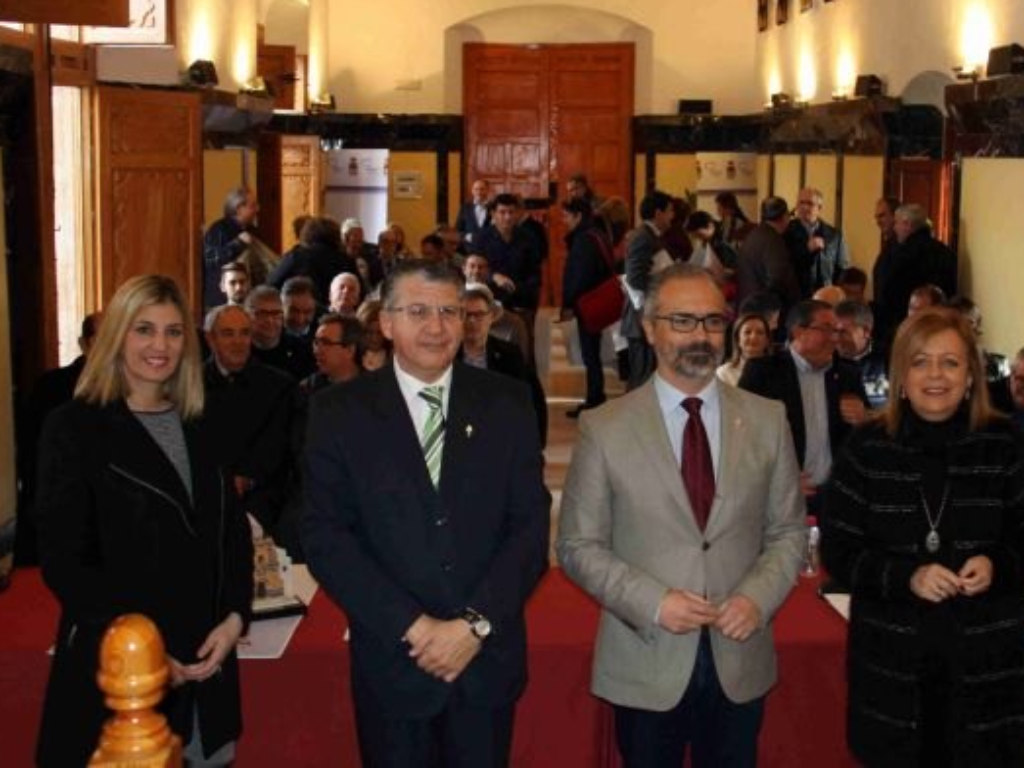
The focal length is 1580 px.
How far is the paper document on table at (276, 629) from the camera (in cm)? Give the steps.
Endpoints: (305, 567), (249, 660)
True size ≈ 28.5 cm
Size in the image = √((305 − 249)² + (660 − 567)²) = 109 px
Depth = focal length × true size / size in the image = 1580 × 28.5 / 109 = 413.1 cm
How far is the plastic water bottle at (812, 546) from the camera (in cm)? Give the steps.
Endpoints: (814, 515), (809, 577)
True size ≈ 18.6 cm
Size in the image = √((814 − 809)² + (577 − 515)²) = 62 px
Depth = focal length × true size / size in the image = 1580 × 18.6 / 62 = 474.0 cm
